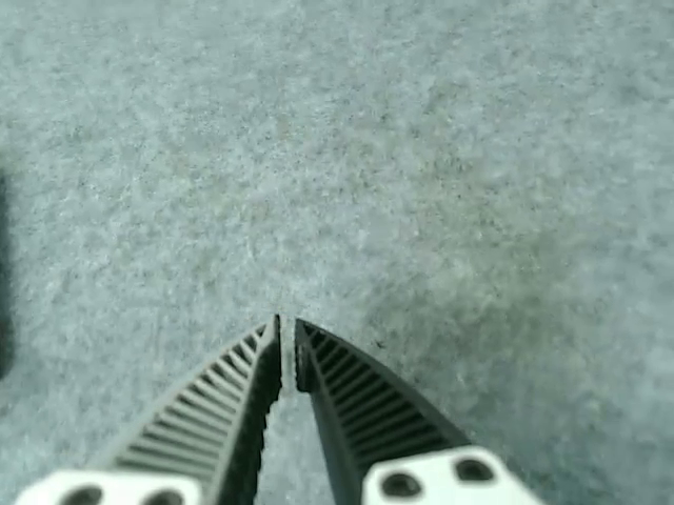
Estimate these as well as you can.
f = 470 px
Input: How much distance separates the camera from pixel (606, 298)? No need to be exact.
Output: 191 mm
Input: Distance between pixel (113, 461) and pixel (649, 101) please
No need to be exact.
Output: 264 mm
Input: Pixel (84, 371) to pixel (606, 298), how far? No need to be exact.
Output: 224 mm
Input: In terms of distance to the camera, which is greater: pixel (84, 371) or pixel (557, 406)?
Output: Pixel (84, 371)
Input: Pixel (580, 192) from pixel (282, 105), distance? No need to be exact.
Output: 159 mm
